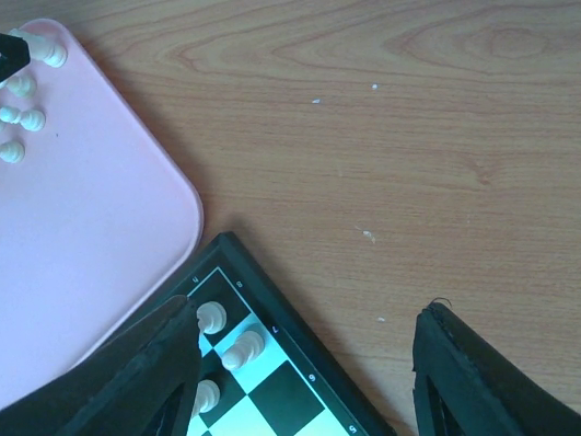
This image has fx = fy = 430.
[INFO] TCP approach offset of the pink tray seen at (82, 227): 17 cm
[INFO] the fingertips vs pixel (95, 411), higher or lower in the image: higher
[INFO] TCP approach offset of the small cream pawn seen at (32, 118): 22 cm
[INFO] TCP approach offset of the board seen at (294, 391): 8 cm
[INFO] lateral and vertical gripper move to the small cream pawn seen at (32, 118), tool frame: 20 cm to the left / 3 cm down
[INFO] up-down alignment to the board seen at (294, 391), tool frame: 13 cm down
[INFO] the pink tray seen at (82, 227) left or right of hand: left
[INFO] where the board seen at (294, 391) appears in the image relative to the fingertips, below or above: below
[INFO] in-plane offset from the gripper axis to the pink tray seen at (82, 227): 16 cm to the left / 9 cm down
